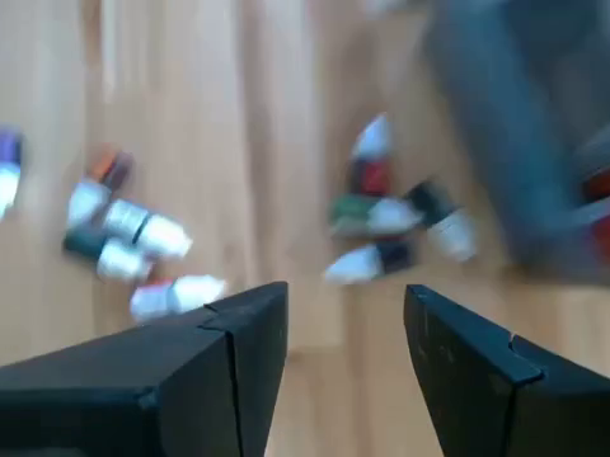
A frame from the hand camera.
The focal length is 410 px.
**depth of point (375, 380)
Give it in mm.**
About 219 millimeters from the camera.

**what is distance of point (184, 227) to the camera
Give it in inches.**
Roughly 9.5 inches.

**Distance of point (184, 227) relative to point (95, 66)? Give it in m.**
Roughly 0.124 meters in a straight line.

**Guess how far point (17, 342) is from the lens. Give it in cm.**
It's 23.3 centimeters away.

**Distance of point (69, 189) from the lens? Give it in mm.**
Somewhere near 249 millimeters.

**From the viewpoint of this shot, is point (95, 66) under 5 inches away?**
no

